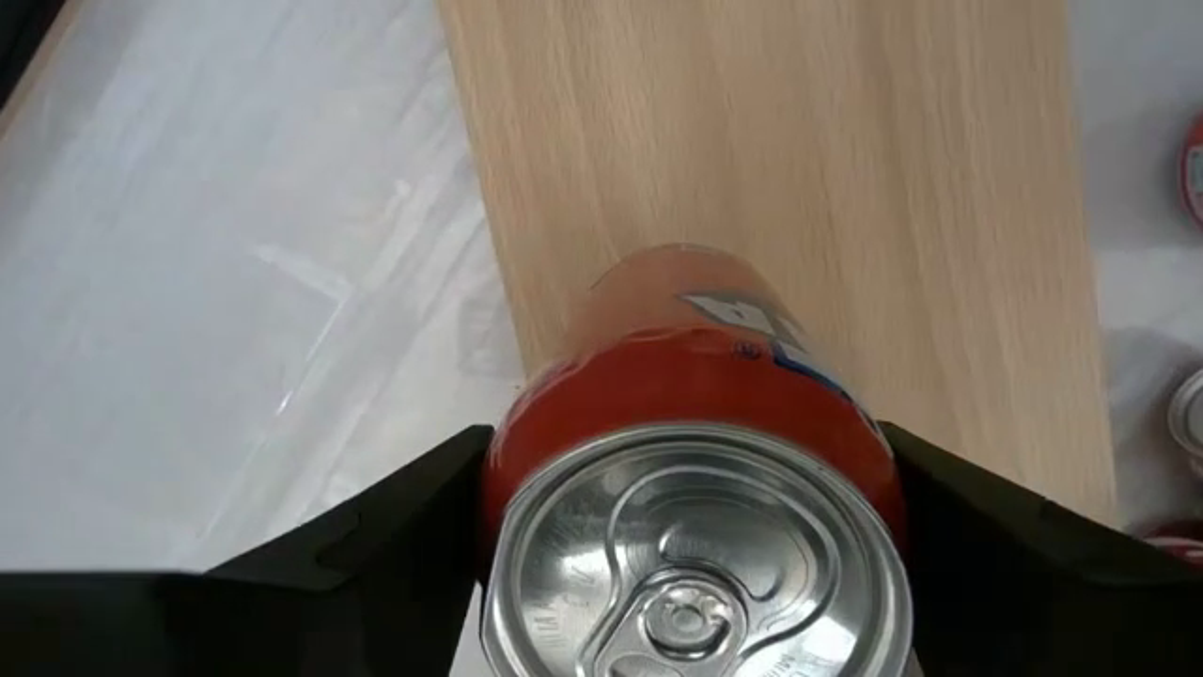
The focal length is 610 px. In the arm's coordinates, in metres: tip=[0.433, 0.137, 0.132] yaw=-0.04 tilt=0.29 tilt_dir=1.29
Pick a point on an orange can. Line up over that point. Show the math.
Orange can: at (696, 469)
Where the gripper would land: (663, 450)
Offset right in the picture ≈ -0.001 m
Offset up in the picture ≈ 0.006 m (measured parallel to the ground, though from here the point appears below the landing spot)
Picture right, in the arm's axes = (cos(yaw), sin(yaw)) = (cos(-0.04), sin(-0.04)) = (0.999, -0.040)
Picture up, in the arm's axes = (-sin(yaw), cos(yaw)) = (0.040, 0.999)
Move = offset right × picture right + offset up × picture up = -0.001 × (0.999, -0.040) + 0.006 × (0.040, 0.999) = (-0.001, 0.006) m
Goal = tip + move = (0.433, 0.137) + (-0.001, 0.006) = (0.432, 0.143) m
Length of the move = √((-0.001)² + 0.006²) = 0.006 m
Lined up before moving (within 0.02 m)? 0.006 < 0.02, so yes
